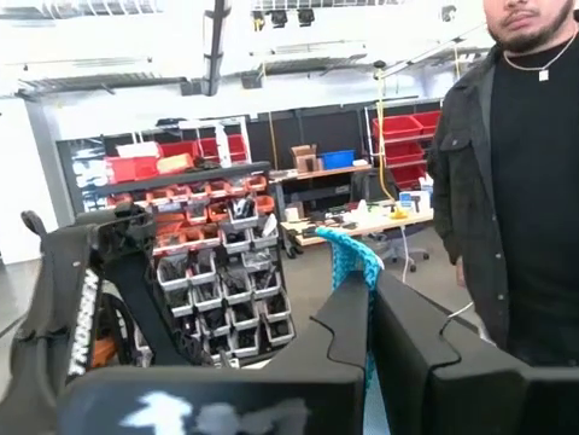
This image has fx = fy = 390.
**Where along the depth axis is the surface at <204, 237>, counting from the camera? Use metres.**
2.26m.

**Depth of the surface at <279, 254> from the viewer? Use metres.**
2.37m.

**depth check: the surface at <29, 169> beyond the surface at <299, 320>? Answer yes or no.**
Yes.

